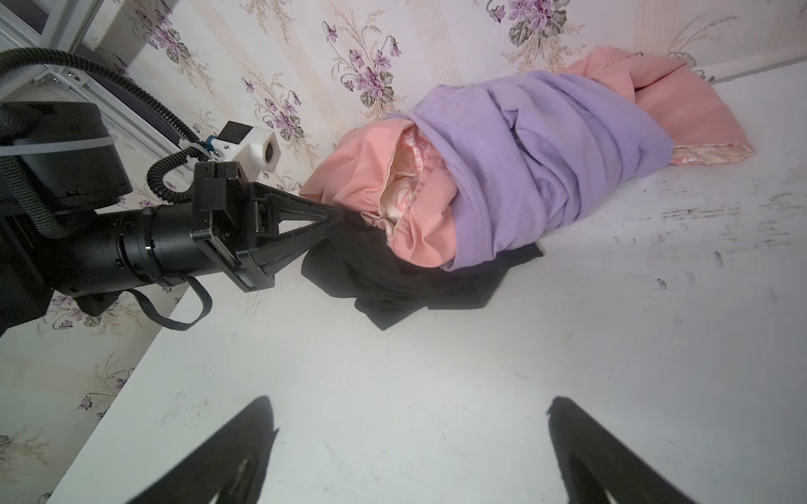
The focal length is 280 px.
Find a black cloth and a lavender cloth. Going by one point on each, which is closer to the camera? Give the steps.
Black cloth: pixel (393, 287), depth ≈ 27.6 cm
Lavender cloth: pixel (539, 139), depth ≈ 23.5 cm
Compare the depths: 23.5 < 27.6
Answer: lavender cloth
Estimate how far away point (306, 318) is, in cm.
39.1
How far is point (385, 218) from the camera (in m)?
0.271
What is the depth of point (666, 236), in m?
0.234
